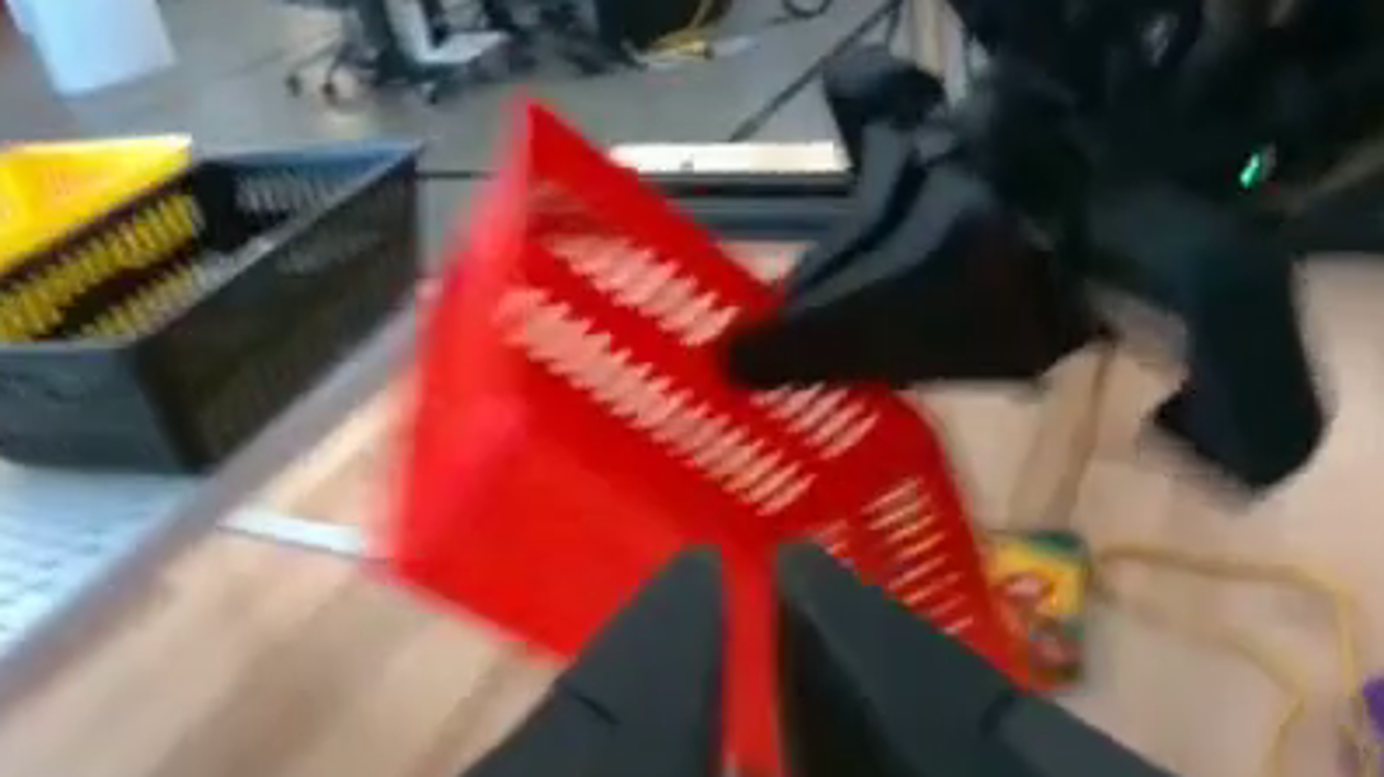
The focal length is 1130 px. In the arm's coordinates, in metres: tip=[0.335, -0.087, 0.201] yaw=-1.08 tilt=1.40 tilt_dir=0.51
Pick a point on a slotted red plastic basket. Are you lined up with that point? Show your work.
Slotted red plastic basket: pixel (674, 465)
Spot straight below the gripper: below the picture
Offset right in the picture ≈ -0.018 m
Offset up in the picture ≈ 0.157 m
Picture right, in the arm's axes = (cos(yaw), sin(yaw)) = (cos(-1.08), sin(-1.08)) = (0.471, -0.882)
Picture up, in the arm's axes = (-sin(yaw), cos(yaw)) = (0.882, 0.471)
Move = offset right · picture right + offset up · picture up = -0.018 · (0.471, -0.882) + 0.157 · (0.882, 0.471) = (0.130, 0.090) m
New position = tip + move = (0.335, -0.087) + (0.130, 0.090) = (0.465, 0.003) m
Distance to move = √(0.130² + 0.090²) = 0.158 m
Lined up (within 0.02 m)? 0.158 ≥ 0.02, so no
